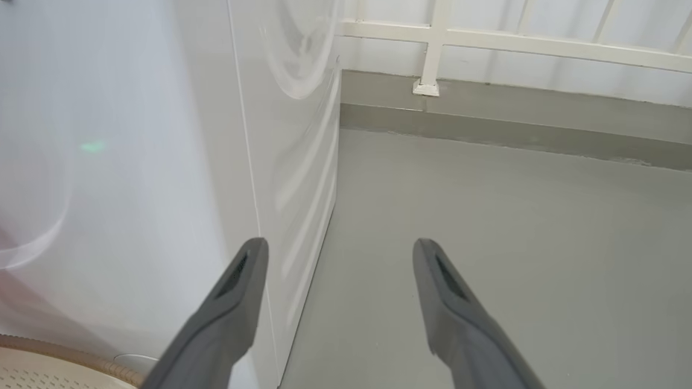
Prompt: Relative to the camera, is point 328,251 nearer than point 118,30?
A: Yes
B: No
Response: B

Prompt: Relative to the camera, is point 406,240 nearer than point 667,107?
A: Yes
B: No
Response: A

Prompt: Relative to the camera, is point 363,309 nearer than point 139,137?
A: No
B: Yes
Response: A

Prompt: Say the depth of point 164,77.
A: 29 mm
B: 88 mm
C: 152 mm
D: 51 mm
Response: C

Prompt: How far apart, point to point, are point 164,77 and point 363,309?
A: 459 mm
B: 272 mm
C: 161 mm
D: 95 mm
Response: A

Prompt: Point 667,107 is how far from point 328,251?
A: 2070 mm
B: 1014 mm
Response: B

